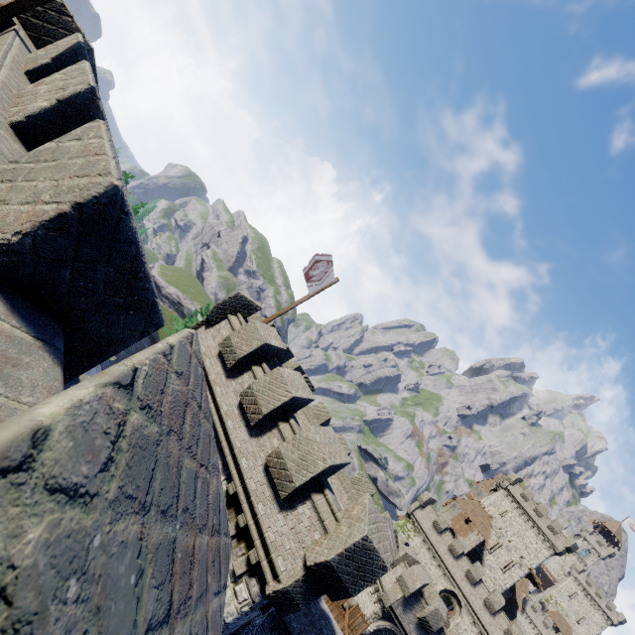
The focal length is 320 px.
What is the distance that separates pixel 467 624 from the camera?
37.7 m

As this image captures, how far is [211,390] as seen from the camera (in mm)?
12281

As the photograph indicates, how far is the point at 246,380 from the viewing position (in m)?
12.2

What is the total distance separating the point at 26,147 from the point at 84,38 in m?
5.21

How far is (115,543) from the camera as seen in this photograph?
66cm

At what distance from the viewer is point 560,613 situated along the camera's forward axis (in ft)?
252

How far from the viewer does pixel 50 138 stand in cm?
358

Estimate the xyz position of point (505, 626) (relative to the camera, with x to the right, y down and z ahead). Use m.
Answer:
(21.67, 35.62, 36.59)

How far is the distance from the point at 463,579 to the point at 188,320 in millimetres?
49903

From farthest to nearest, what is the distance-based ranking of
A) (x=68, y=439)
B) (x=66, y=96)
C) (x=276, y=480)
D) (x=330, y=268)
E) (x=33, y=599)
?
(x=330, y=268) > (x=276, y=480) > (x=66, y=96) > (x=68, y=439) > (x=33, y=599)

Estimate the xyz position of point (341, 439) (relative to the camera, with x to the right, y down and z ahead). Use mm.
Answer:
(1537, 7686, 20078)

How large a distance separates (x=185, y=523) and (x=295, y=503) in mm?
9672

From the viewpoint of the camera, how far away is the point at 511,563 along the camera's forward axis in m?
48.5

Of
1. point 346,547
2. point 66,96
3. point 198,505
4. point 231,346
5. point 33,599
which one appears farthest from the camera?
point 231,346

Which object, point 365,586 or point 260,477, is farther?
point 260,477

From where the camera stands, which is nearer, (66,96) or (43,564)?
(43,564)

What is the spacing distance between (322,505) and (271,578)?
2.27 metres

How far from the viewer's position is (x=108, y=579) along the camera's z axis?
624mm

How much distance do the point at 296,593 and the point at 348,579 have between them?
1469 millimetres

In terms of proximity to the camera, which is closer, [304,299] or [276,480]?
[276,480]

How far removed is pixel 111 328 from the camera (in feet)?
8.66

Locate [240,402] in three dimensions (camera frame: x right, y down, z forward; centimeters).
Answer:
(-284, 313, 1171)

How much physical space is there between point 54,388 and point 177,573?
158cm
